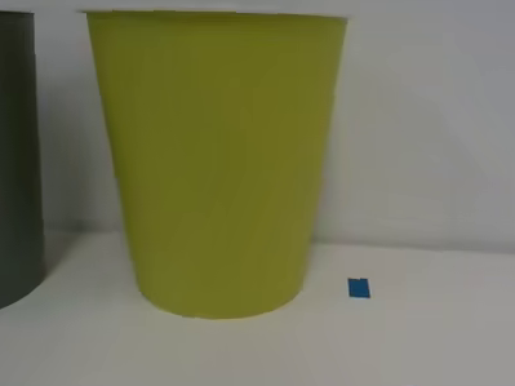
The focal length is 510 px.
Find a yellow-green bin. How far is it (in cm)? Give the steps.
Location: (217, 150)
Edge pixels: (211, 316), (216, 12)
Size in pixels = √((216 - 211)² + (316 - 12)²) = 304 px
True size ≈ 22.5 cm
Depth = focal length · true size / size in pixels = 510 · 22.5 / 304 = 37.7 cm
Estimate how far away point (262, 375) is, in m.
0.351
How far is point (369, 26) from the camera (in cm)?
46.4
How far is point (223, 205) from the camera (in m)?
0.369
